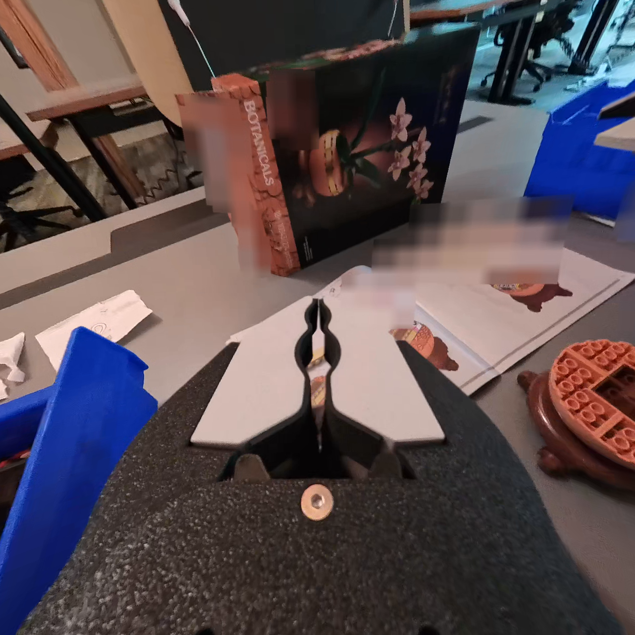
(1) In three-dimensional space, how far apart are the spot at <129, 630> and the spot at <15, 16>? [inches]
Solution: Just about 111.4in.
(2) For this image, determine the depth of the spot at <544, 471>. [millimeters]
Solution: The spot at <544, 471> sits about 179mm away.
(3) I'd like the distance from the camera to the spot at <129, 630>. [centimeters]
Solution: Somewhere near 3.7cm.
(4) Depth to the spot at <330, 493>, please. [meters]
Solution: Around 0.051m.
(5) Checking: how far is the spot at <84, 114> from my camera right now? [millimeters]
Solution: That's 1197mm.
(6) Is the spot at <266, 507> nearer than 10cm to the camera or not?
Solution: yes
